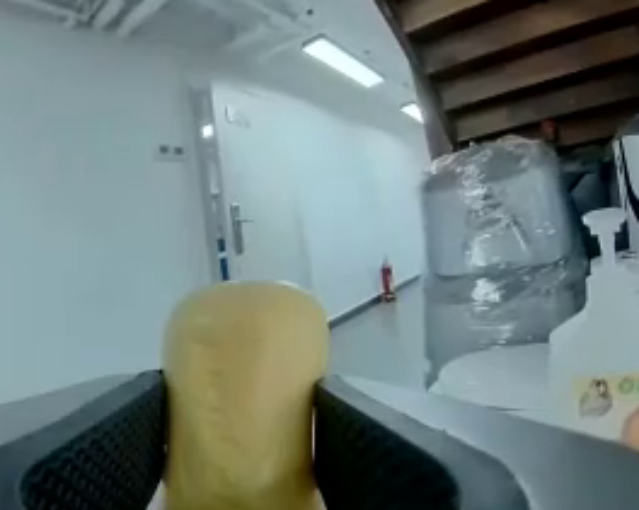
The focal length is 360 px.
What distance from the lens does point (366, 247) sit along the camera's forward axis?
3998mm

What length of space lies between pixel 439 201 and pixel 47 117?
1.794 metres

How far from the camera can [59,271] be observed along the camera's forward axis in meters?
1.442

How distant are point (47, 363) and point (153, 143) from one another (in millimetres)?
1326

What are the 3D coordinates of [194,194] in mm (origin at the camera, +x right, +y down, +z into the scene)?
(-767, -368, 2152)

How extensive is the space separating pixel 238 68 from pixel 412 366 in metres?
2.459

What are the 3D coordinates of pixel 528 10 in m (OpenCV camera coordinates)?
(1.051, -1.095, 1.453)

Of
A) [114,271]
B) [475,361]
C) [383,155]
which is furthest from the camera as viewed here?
[383,155]

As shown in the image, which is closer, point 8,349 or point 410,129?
point 8,349

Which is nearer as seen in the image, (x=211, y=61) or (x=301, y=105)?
(x=211, y=61)

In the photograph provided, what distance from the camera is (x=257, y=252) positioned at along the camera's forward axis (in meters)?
2.518

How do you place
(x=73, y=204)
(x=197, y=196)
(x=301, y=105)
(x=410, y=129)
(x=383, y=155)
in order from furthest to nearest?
(x=410, y=129) > (x=383, y=155) > (x=301, y=105) > (x=197, y=196) > (x=73, y=204)

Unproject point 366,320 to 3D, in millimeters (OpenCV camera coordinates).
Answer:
(444, 610, 3505)

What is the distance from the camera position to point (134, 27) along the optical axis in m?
1.657

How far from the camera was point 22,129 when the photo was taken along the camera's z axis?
50.21 inches

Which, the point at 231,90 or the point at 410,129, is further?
the point at 410,129

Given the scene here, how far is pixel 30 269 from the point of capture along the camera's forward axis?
1.323 m

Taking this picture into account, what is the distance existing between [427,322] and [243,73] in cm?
226.2

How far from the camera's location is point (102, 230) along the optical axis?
1638mm

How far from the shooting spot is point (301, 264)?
2.972 m

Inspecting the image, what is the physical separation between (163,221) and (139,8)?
4.006 feet

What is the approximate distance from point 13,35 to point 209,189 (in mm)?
1448

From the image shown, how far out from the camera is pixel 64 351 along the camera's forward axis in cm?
144.9
